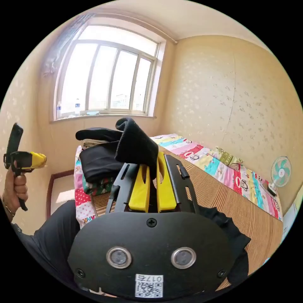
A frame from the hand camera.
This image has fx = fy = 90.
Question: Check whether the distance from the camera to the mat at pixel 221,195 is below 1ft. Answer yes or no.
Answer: no

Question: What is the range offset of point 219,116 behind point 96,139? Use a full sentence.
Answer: Subtracting the depth of point 96,139 from that of point 219,116 gives 2.0ft.

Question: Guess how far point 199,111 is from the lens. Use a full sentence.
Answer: The camera sees point 199,111 at a depth of 4.8ft.

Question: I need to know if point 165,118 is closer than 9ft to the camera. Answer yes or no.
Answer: yes

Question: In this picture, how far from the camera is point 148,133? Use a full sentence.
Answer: The picture puts point 148,133 at a depth of 6.9ft.

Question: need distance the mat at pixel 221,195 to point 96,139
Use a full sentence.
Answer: Taking depth into account, the mat at pixel 221,195 and point 96,139 are 3.6ft apart.

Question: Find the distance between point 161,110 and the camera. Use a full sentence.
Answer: The camera sees point 161,110 at a depth of 6.7ft.

